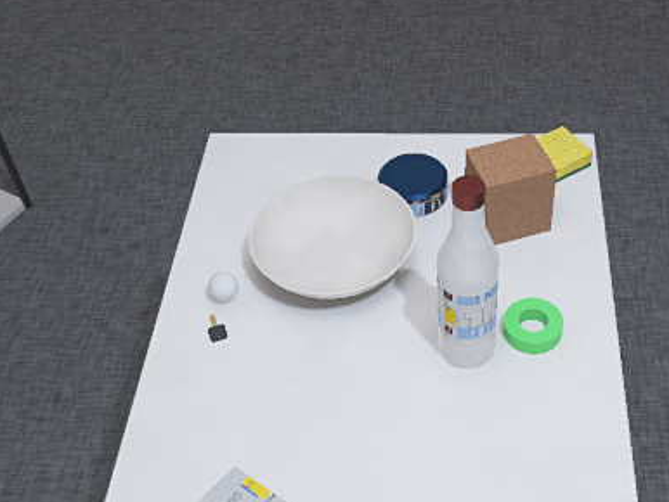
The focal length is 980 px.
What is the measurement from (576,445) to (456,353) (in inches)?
5.99

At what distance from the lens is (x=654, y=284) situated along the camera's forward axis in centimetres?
205.8

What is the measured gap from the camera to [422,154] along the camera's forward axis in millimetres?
1204

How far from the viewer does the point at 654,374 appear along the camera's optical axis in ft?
6.226

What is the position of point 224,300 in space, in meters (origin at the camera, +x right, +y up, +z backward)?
(-0.122, -0.055, -1.101)

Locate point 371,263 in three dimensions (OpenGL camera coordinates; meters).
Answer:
(0.043, -0.015, -1.127)

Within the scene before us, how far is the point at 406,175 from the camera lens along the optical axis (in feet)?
3.872

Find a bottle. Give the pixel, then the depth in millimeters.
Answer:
(467, 281), 918 millimeters

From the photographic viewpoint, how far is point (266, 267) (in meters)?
1.104

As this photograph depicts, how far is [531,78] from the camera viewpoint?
2591 millimetres

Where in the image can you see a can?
[416,180]

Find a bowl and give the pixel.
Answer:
(331, 236)

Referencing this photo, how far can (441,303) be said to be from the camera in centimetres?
96.8

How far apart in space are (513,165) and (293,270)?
0.907 feet

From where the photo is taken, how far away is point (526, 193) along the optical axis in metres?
1.086

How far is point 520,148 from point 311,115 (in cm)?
150.4
